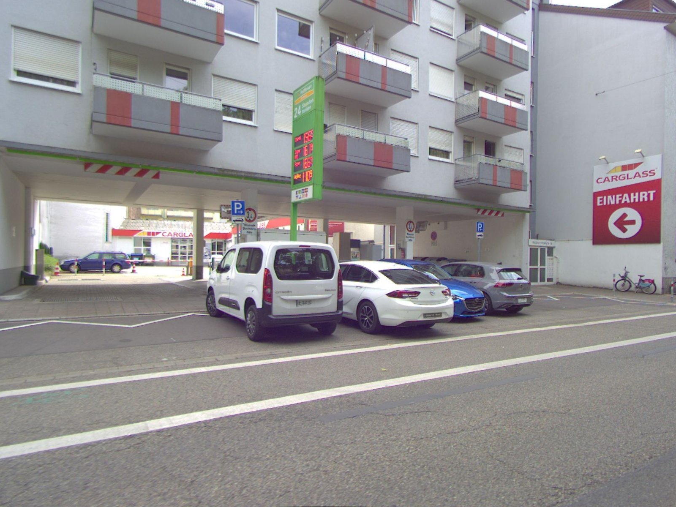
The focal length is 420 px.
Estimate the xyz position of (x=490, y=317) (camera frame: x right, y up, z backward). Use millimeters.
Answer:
(3936, -1575, -10826)

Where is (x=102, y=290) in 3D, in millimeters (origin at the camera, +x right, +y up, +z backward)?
(-7183, -1098, -12479)

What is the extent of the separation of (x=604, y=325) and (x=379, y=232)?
942 inches

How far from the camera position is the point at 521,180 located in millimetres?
20330

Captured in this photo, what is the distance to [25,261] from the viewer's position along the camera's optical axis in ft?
51.2

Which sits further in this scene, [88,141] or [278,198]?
[278,198]

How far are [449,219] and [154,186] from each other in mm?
17850

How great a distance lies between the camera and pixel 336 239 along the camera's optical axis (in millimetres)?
17666

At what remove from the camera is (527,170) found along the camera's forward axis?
25.1 m

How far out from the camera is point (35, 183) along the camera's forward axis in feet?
52.1

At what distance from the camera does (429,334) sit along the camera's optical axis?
8248mm

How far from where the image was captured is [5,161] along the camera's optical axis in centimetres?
1198

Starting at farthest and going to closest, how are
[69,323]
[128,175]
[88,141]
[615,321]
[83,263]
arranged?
[83,263] > [128,175] > [88,141] > [615,321] > [69,323]

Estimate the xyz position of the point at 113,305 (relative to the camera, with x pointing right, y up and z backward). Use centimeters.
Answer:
(-559, -125, -1019)

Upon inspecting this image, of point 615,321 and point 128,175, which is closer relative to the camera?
point 615,321

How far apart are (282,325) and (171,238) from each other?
5890cm

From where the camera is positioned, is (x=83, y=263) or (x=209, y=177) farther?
(x=83, y=263)

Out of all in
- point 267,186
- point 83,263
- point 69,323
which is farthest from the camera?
point 83,263

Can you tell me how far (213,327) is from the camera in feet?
27.8

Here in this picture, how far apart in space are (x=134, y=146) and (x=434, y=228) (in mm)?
19992

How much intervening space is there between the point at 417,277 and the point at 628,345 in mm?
3830

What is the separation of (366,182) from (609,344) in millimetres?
11176

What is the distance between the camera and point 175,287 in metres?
14.4
